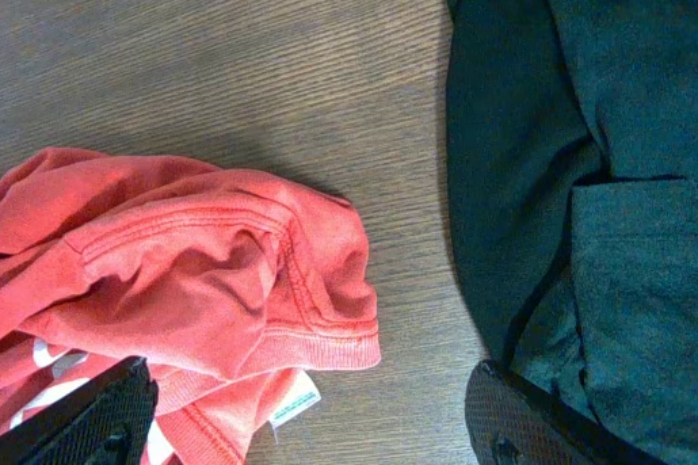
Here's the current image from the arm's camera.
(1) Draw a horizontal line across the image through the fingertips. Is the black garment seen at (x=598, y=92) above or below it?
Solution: above
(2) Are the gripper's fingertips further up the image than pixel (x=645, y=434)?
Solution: yes
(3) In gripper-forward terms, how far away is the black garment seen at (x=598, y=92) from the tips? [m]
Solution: 0.112 m
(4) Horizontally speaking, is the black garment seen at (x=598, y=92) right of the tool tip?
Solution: yes
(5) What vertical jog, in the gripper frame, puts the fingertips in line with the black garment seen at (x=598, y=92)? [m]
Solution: 0.044 m up
